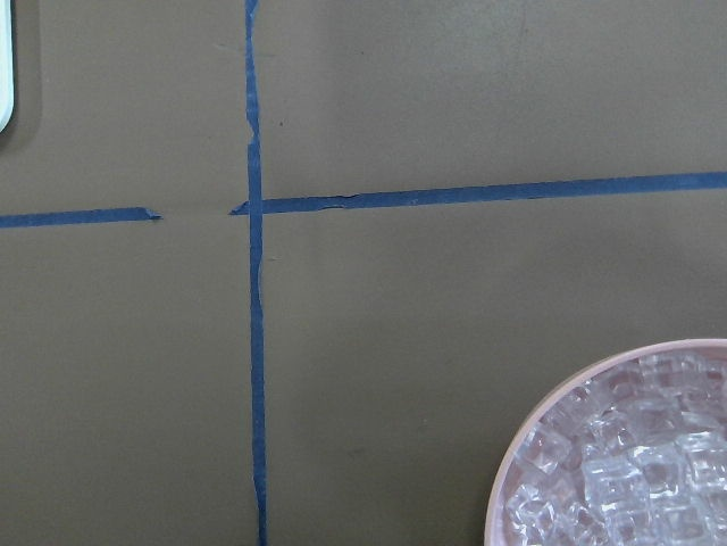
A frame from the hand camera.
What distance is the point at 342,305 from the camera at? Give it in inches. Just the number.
14.3
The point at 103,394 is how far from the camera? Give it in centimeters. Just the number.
39.8
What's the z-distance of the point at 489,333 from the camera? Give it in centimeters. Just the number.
34.6
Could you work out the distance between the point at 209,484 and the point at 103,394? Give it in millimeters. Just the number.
106
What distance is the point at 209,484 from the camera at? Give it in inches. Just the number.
15.0
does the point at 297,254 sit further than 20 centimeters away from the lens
Yes
